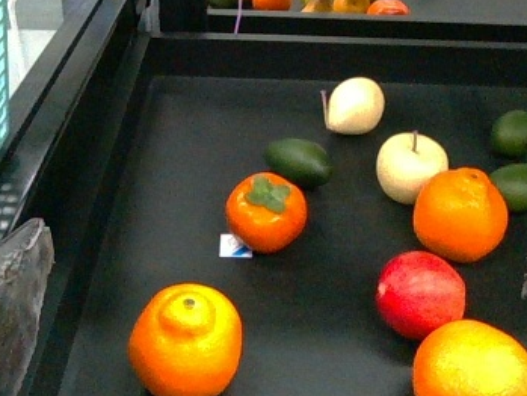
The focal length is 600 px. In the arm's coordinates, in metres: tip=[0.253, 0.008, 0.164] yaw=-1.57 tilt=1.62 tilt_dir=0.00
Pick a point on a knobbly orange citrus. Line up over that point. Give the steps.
Knobbly orange citrus: pixel (479, 386)
Where the gripper would land: below the picture
Offset right in the picture ≈ 0.182 m
Offset up in the picture ≈ 0.222 m
Picture right, in the arm's axes = (cos(yaw), sin(yaw)) = (cos(-1.57), sin(-1.57)) = (0.001, -1.000)
Picture up, in the arm's axes = (-sin(yaw), cos(yaw)) = (1.000, 0.001)
Move = offset right · picture right + offset up · picture up = 0.182 · (0.001, -1.000) + 0.222 · (1.000, 0.001) = (0.222, -0.182) m
Goal = tip + move = (0.253, 0.008) + (0.222, -0.182) = (0.475, -0.174) m
Distance to move = √(0.222² + (-0.182)²) = 0.287 m
Lined up before moving (within 0.02 m)? 0.287 ≥ 0.02, so no
